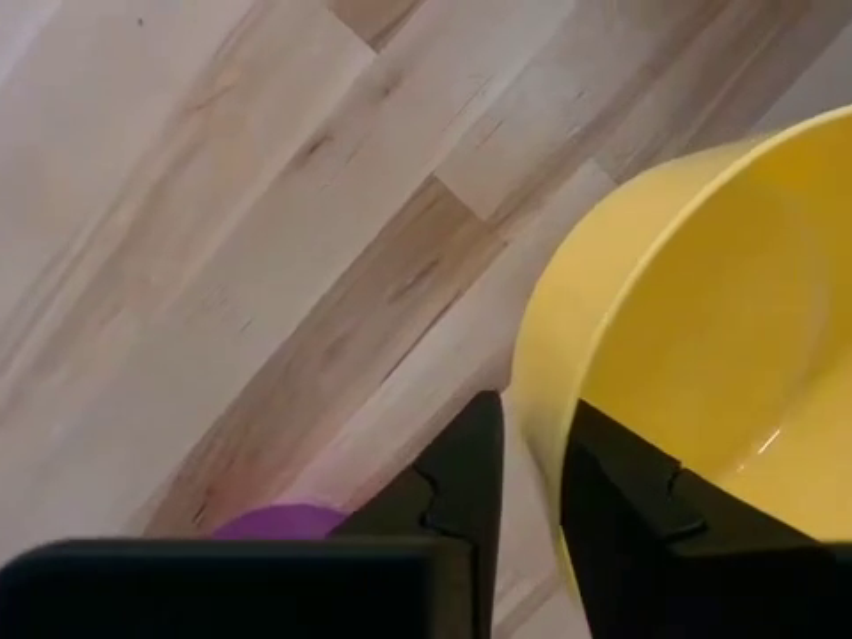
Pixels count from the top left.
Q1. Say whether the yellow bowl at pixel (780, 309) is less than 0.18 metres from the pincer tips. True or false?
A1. true

